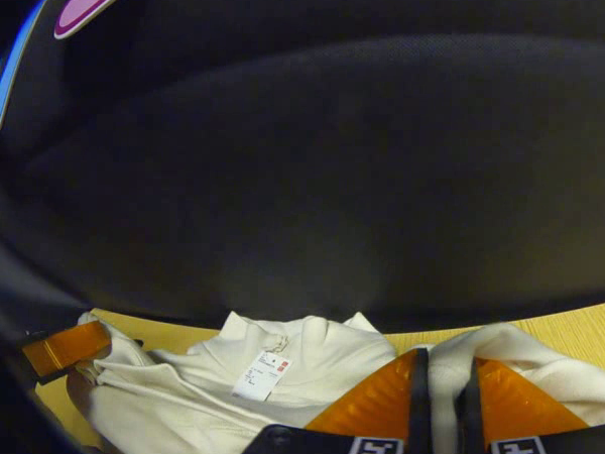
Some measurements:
Prompt: Depth to pixel (487, 206), please.
Response: 0.149m

Prompt: Depth to pixel (573, 266), please.
Response: 0.160m

Prompt: Depth to pixel (585, 171), please.
Response: 0.115m

Prompt: Depth to pixel (559, 88), please.
Response: 0.095m

Prompt: Depth to pixel (478, 193), please.
Response: 0.145m

